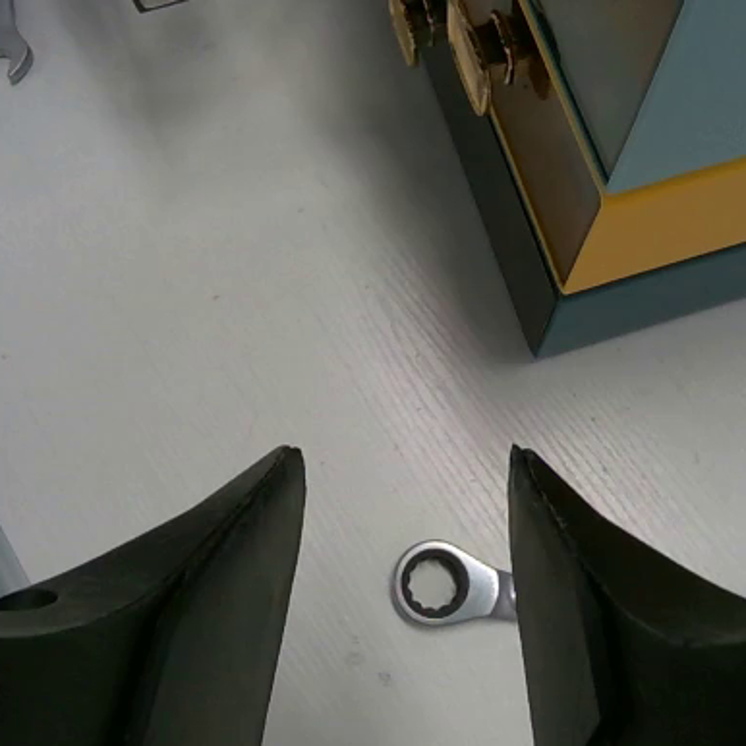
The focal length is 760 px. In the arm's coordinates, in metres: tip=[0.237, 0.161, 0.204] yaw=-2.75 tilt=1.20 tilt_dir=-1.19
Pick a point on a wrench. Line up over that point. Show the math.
Wrench: at (0, 41)
Spot straight below the gripper: (413, 553)
Offset right in the picture ≈ -0.222 m
Offset up in the picture ≈ 0.261 m
Picture right, in the arm's axes = (cos(yaw), sin(yaw)) = (cos(-2.75), sin(-2.75)) = (-0.924, -0.382)
Picture up, in the arm's axes = (-sin(yaw), cos(yaw)) = (0.382, -0.924)
Move = offset right * picture right + offset up * picture up = -0.222 * (-0.924, -0.382) + 0.261 * (0.382, -0.924) = (0.305, -0.156) m
Target = tip + move = (0.237, 0.161) + (0.305, -0.156) = (0.542, 0.005) m
Length of the move = sqrt(0.305^2 + (-0.156)^2) = 0.343 m
Lined up before the move (within 0.02 m)? 0.343 >= 0.02, so no
